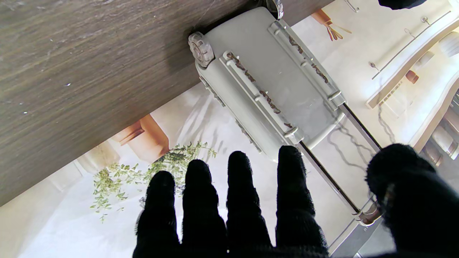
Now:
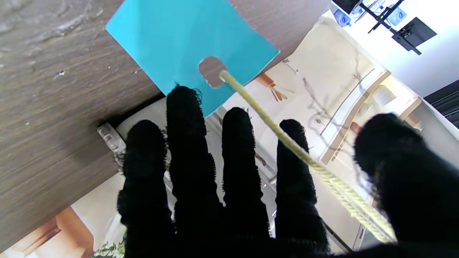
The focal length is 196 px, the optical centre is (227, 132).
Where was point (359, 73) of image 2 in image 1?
[430, 16]
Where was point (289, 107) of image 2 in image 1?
[343, 48]
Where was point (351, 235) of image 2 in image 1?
hidden
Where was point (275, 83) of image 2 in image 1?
[331, 21]
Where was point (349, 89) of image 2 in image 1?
[414, 35]
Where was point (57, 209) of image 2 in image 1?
[140, 114]
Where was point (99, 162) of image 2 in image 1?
[177, 75]
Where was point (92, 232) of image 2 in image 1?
[167, 135]
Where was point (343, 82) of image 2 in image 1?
[409, 26]
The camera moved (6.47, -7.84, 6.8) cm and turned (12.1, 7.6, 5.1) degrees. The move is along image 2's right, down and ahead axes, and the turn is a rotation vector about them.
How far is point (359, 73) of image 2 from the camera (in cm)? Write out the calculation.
Match in image 1: (430, 16)
Lens distortion: too large to triangulate
Depth ≈ 85.5 cm
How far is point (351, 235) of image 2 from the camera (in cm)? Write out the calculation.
Match in image 1: hidden, so can't triangulate
Depth ≈ 51.1 cm
